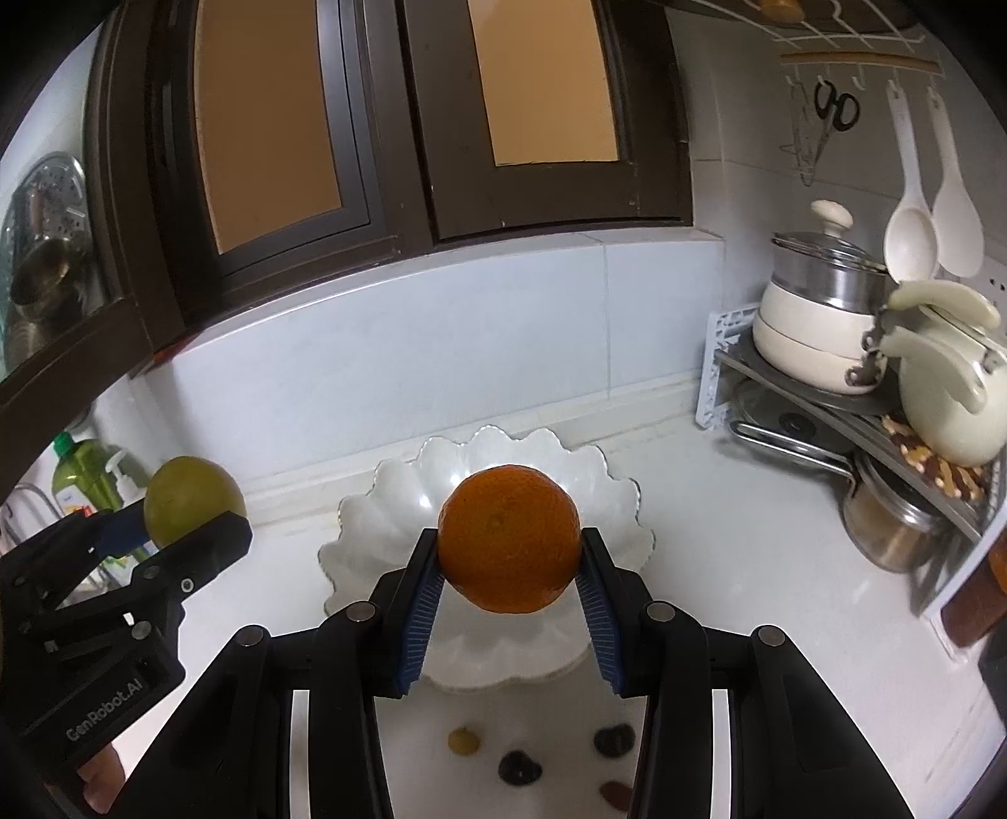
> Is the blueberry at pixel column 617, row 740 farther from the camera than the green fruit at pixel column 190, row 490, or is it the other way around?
blueberry
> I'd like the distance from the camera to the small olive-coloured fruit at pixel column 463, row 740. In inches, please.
8.2
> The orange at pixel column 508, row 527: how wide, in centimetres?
4.0
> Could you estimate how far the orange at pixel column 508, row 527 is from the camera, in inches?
4.0
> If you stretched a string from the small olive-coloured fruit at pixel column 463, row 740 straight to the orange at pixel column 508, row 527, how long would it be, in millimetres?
222
